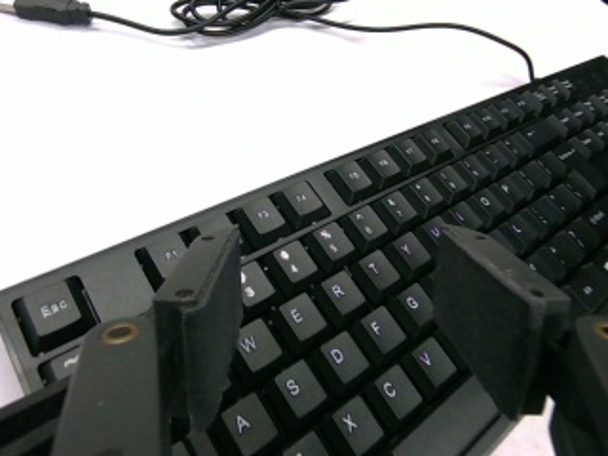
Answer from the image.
For the log: distance between the letter keys at (335, 358) and the surface at (63, 352)?
About 83 millimetres.
Tell me how far into the scene the surface at (517, 297) sits, measured from the camera.
About 73 millimetres.
From the camera, how far is the letter keys at (335, 358)?
About 138 millimetres.
Along the viewing direction, how far away is the surface at (527, 287)?
About 74 millimetres.
How far off is the surface at (331, 151) from whoever took this picture?
About 221 millimetres.
